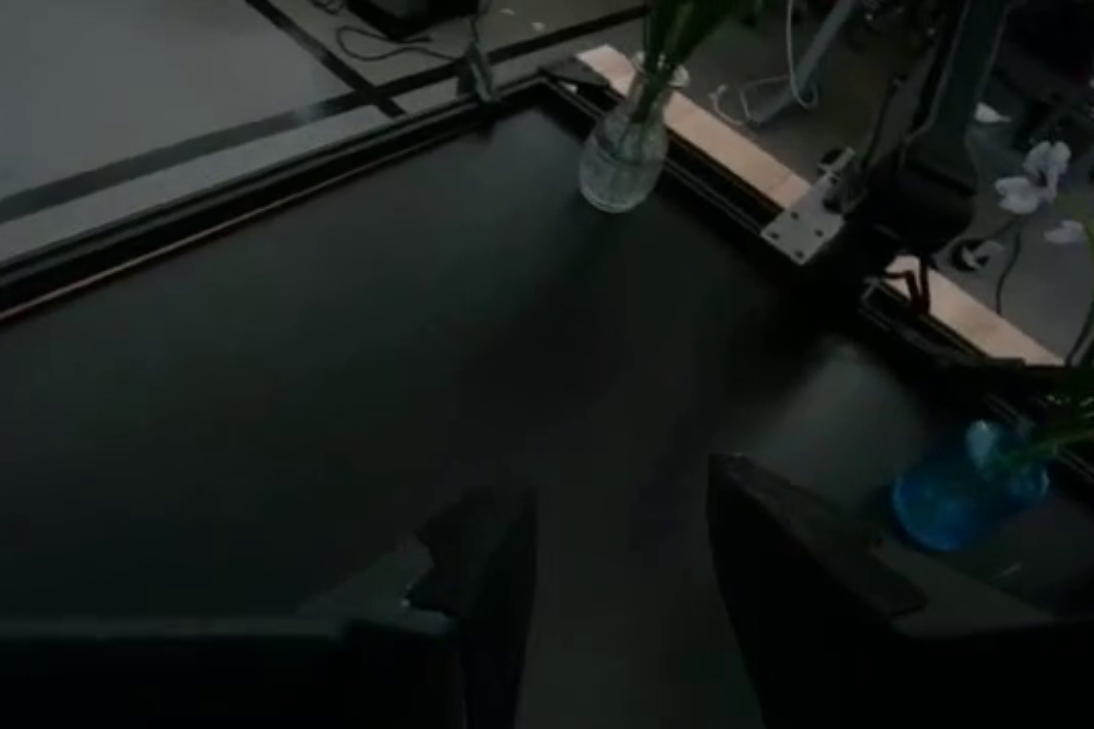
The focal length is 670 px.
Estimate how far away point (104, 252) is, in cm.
42.9
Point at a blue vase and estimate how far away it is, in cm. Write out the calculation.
Pixel: (964, 488)
Endpoints: (906, 531), (1009, 459)
Size in pixels = √((1009 - 906)² + (531 - 459)²) = 126 px
True size ≈ 9.1 cm
Distance from the camera = focal length × true size / size in pixels = 670 × 9.1 / 126 = 48.4 cm
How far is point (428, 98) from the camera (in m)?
2.111
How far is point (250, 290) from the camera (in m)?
0.464
